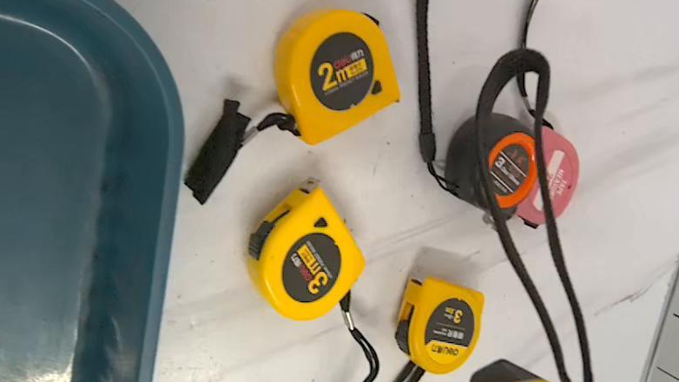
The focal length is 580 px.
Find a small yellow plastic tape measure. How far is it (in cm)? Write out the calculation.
Location: (334, 72)
Opposite edges: (279, 96), (386, 41)
Apparent size = sqrt((386 - 279)**2 + (96 - 41)**2) = 120 px
Actual size ~ 6.0 cm
Depth = focal length * actual size / apparent size = 580 * 6.0 / 120 = 29.0 cm
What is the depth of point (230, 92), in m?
0.282
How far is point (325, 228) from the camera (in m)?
0.302
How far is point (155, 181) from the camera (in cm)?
21.5
